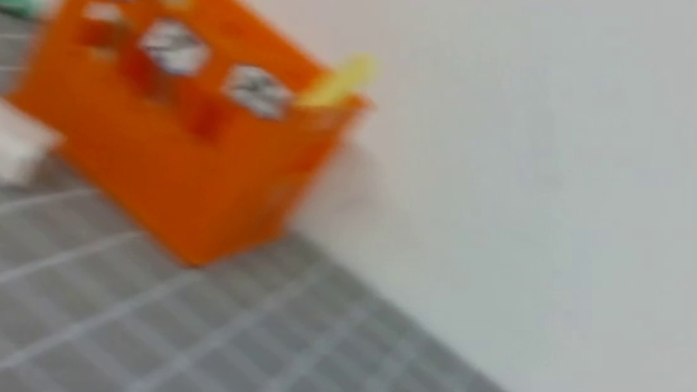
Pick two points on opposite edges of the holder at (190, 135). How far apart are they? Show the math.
Actual size ~ 20.0 cm
Opposite edges: (57, 12), (298, 198)
Size in pixels = sqrt((298 - 57)**2 + (198 - 12)**2) = 304 px
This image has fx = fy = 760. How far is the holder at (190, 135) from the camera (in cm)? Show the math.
Distance from the camera = focal length * actual size / size in pixels = 760 * 20.0 / 304 = 50.0 cm
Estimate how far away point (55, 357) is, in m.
0.34
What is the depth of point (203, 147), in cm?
47.5
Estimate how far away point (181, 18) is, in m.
0.47
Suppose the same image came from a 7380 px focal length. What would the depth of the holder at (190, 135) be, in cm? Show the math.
Distance from the camera = focal length * actual size / size in pixels = 7380 * 20.0 / 304 = 485.5 cm
